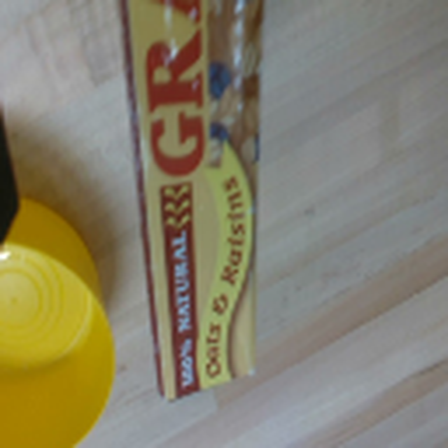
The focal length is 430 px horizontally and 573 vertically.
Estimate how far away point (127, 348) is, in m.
0.306
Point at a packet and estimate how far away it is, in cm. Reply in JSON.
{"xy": [194, 64], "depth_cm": 10.9}
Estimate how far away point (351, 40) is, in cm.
25.2
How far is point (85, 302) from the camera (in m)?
0.278
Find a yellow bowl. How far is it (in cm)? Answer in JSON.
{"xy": [57, 355], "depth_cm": 28.7}
